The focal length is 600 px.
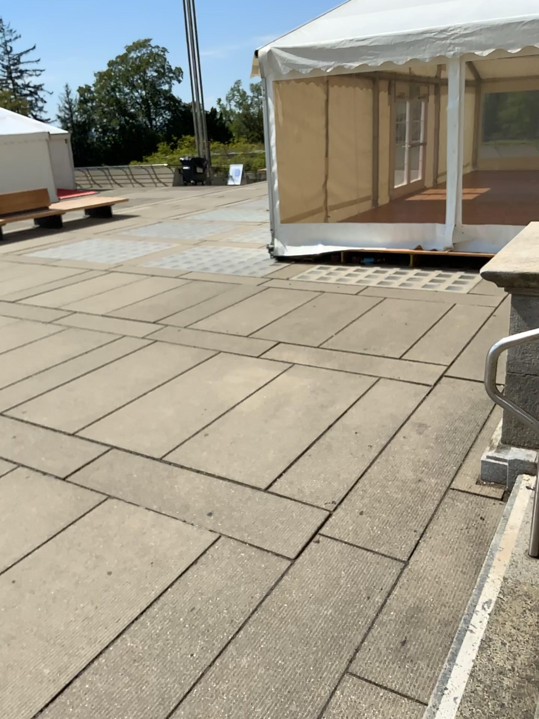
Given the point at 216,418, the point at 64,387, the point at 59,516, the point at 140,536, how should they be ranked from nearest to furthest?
1. the point at 140,536
2. the point at 59,516
3. the point at 216,418
4. the point at 64,387

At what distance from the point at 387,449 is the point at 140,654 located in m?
1.83

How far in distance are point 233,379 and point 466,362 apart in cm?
180

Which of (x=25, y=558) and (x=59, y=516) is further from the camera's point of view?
(x=59, y=516)

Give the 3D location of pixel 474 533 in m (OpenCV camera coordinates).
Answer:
(0.95, 0.84, 2.78)

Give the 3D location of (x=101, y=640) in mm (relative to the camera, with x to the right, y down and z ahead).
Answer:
(-641, 1106, 2311)

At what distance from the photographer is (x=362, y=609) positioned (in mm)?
2381

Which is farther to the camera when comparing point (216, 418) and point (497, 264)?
point (216, 418)

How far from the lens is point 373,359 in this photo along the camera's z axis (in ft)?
15.8

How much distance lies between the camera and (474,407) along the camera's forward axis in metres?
3.98

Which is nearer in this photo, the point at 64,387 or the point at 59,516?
the point at 59,516

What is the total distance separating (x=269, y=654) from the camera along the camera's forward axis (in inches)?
87.0

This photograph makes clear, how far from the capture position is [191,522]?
9.83 feet

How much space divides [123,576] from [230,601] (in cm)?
52

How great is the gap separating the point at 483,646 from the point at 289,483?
1398mm

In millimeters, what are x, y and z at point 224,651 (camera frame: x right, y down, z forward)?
(-162, 1109, 2230)

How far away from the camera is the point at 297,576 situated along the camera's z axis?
2590mm

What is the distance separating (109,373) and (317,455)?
7.08 feet

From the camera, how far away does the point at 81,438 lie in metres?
3.92

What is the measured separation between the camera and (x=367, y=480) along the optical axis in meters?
3.24

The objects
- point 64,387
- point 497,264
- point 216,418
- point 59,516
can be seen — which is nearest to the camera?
point 497,264

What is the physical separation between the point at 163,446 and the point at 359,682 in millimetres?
2002

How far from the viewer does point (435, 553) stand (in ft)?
8.72
